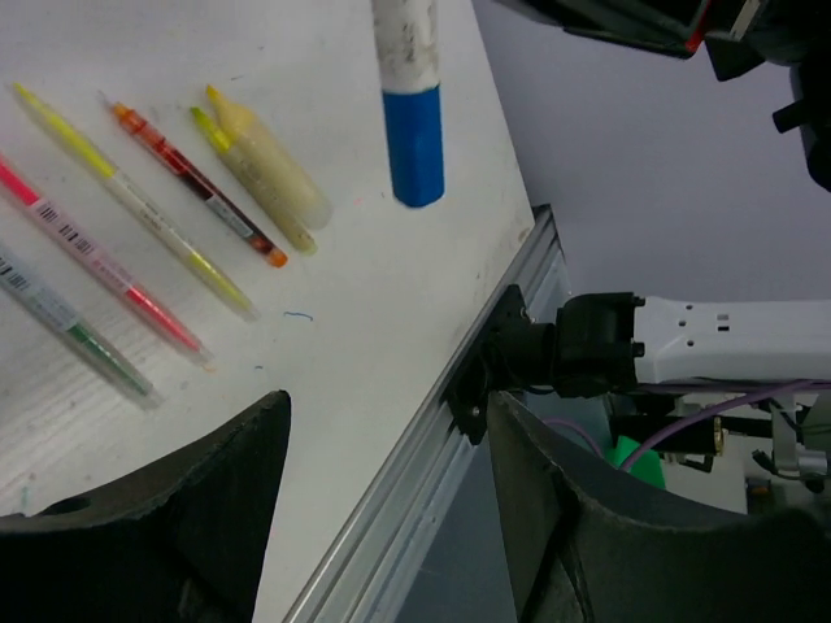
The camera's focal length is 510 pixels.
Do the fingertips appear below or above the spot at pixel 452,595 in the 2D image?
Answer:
In the 2D image, the fingertips are above the spot at pixel 452,595.
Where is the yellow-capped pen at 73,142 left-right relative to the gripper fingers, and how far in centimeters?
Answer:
Roughly 13.9 cm left for the yellow-capped pen at 73,142.
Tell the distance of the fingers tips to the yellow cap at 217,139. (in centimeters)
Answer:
Distance is 19.9 cm.
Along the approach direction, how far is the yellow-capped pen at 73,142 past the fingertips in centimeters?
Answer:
About 11.5 cm, forward only.
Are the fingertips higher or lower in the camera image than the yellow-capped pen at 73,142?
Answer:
In the camera image, the fingertips appear lower than the yellow-capped pen at 73,142.
